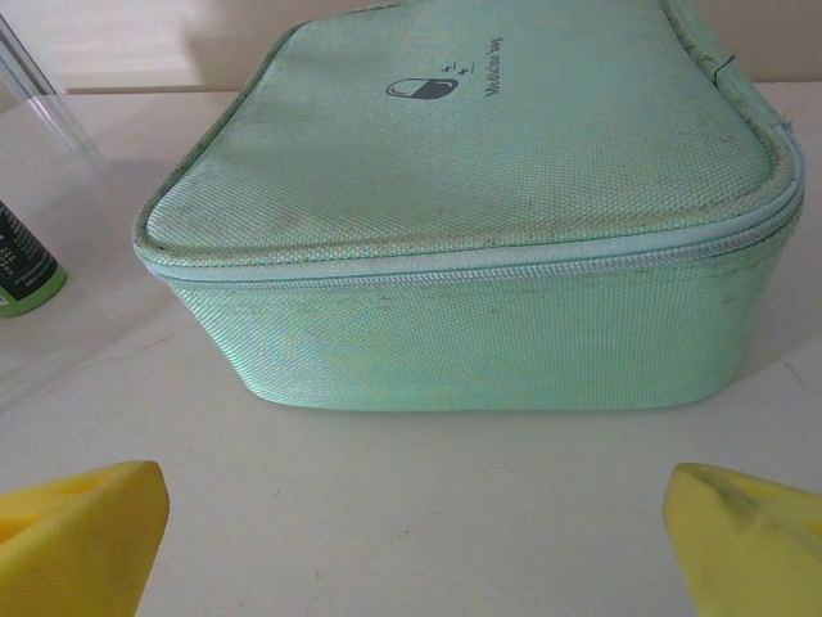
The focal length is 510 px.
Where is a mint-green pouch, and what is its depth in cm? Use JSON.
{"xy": [455, 205], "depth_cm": 15.7}
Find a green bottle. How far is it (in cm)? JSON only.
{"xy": [32, 275], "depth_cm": 32.1}
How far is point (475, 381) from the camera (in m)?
0.184
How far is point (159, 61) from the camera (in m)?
0.618
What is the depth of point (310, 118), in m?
0.231
